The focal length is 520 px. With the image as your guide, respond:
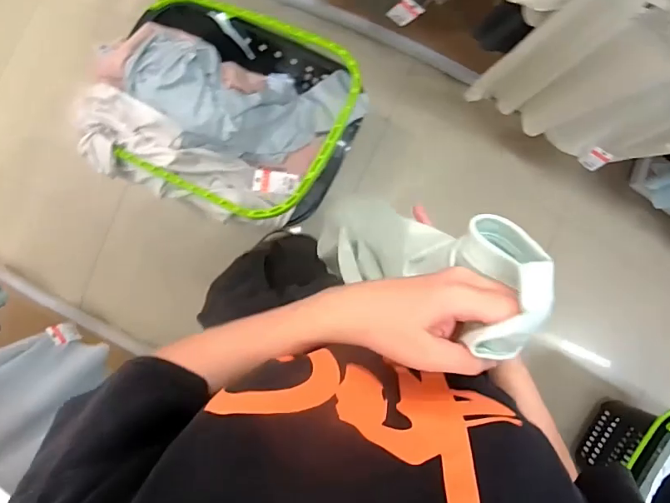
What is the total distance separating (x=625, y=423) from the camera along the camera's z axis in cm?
130.5

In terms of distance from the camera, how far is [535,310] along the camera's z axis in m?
0.276

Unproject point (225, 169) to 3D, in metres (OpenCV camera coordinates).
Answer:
(-0.216, -0.163, 0.998)

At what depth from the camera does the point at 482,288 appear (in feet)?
0.970

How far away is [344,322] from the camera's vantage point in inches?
12.60

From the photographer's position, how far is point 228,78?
975 mm

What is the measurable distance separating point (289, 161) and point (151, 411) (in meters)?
0.867

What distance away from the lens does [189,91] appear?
0.898 metres

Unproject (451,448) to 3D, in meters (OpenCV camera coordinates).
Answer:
(0.065, 0.108, 0.266)

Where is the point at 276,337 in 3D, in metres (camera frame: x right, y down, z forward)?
(-0.038, 0.056, 0.333)

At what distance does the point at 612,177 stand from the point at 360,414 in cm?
156.7

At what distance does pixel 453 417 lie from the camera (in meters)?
0.294

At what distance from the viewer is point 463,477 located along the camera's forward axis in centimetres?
24.6

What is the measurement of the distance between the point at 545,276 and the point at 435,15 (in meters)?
1.149

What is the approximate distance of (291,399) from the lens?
0.884 ft

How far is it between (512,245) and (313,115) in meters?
0.830
